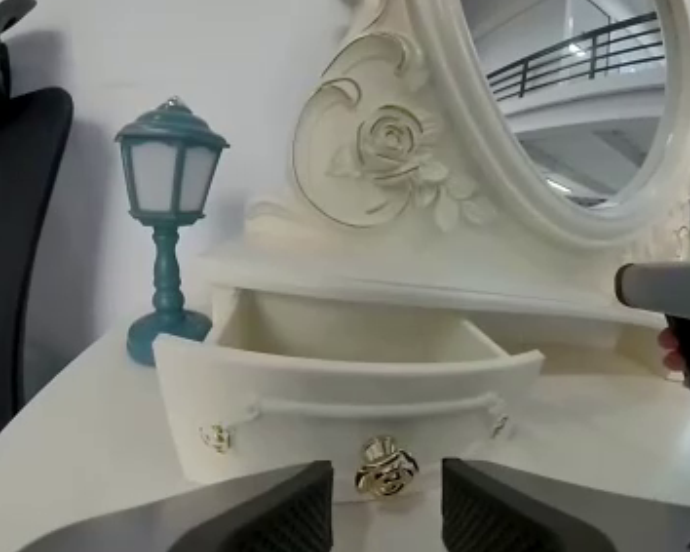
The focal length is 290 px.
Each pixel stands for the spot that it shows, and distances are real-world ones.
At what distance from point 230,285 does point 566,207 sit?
349 millimetres

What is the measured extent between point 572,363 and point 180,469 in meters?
0.408

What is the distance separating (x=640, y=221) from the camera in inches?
11.83

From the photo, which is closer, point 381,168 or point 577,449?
point 577,449

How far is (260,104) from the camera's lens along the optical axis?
0.297 m

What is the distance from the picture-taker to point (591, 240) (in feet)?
0.979

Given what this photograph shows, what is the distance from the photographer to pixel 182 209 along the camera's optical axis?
195 mm

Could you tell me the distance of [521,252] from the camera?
0.307 meters

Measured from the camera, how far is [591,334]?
1.133ft

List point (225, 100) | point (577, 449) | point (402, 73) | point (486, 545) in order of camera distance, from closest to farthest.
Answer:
1. point (486, 545)
2. point (577, 449)
3. point (402, 73)
4. point (225, 100)

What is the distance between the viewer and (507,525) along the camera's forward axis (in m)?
0.050

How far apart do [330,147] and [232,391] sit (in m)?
0.220

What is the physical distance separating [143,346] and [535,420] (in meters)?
0.312

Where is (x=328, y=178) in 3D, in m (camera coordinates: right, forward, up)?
(-0.016, 0.260, 0.087)

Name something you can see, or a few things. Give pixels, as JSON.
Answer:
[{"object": "drawer", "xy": [347, 377]}, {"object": "gold knob", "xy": [384, 471]}]

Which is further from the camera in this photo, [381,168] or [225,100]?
[225,100]

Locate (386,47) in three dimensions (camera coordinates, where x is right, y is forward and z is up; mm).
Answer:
(32, 233, 208)

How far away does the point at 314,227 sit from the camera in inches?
10.72
